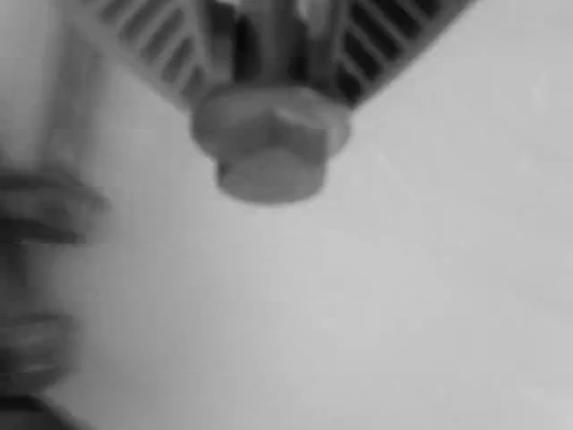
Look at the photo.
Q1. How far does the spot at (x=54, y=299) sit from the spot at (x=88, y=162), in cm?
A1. 6.2

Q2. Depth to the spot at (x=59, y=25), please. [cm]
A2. 15.8

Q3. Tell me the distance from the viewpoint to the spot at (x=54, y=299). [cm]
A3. 17.8

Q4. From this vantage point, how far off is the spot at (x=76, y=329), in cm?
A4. 18.1

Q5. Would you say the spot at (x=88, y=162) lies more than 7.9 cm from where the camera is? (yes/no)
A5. yes

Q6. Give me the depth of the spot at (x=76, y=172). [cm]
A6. 16.8

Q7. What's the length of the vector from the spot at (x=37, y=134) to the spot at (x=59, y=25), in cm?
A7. 4.3

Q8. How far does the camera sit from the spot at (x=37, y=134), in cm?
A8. 16.5

